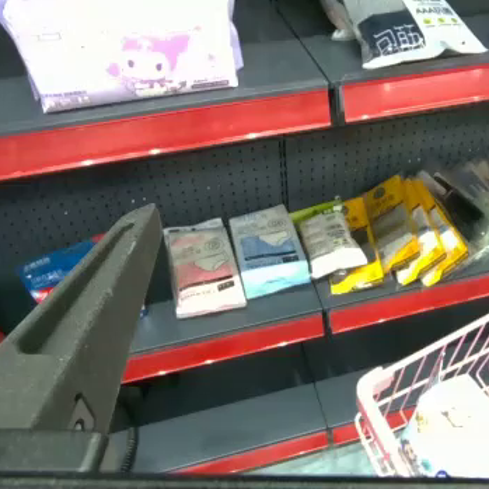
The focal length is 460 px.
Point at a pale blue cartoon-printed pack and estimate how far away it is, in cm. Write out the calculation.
Location: (121, 42)
Edges: (18, 50), (233, 26)
Size in pixels = sqrt((233 - 18)**2 + (50 - 26)**2) = 216 px
Physical size ~ 20.8 cm
Distance from the camera = focal length * physical size / size in pixels = 460 * 20.8 / 216 = 44.3 cm
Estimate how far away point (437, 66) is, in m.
0.517
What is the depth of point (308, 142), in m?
0.905
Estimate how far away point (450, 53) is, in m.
0.529
